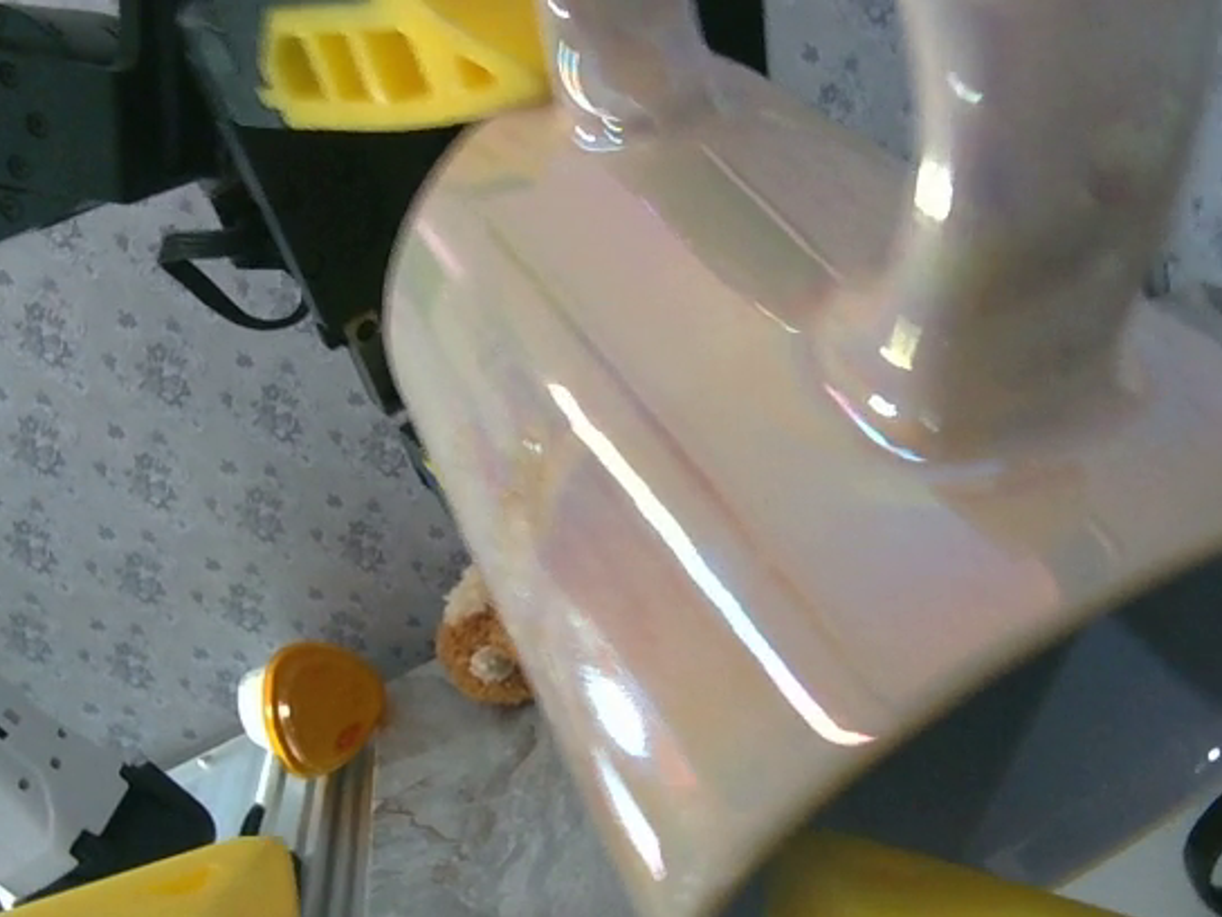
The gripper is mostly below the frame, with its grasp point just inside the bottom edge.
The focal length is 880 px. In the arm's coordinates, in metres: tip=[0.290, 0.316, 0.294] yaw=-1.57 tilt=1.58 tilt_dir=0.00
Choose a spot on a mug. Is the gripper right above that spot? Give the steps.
Mug: at (742, 518)
Going straight down, the gripper lands: below the image
Error right in the image ≈ 0.034 m
Error up in the image ≈ -0.003 m
Image right, in the arm's axes = (cos(yaw), sin(yaw)) = (cos(-1.57), sin(-1.57)) = (0.001, -1.000)
Image up, in the arm's axes = (-sin(yaw), cos(yaw)) = (1.000, 0.001)
Move = error right * image right + error up * image up = 0.034 * (0.001, -1.000) + (-0.003) * (1.000, 0.001) = (-0.003, -0.034) m
New position = tip + move = (0.290, 0.316) + (-0.003, -0.034) = (0.287, 0.282) m
Distance to move = sqrt((-0.003)^2 + (-0.034)^2) = 0.034 m
Lined up (within 0.02 m)? 0.034 >= 0.02, so no
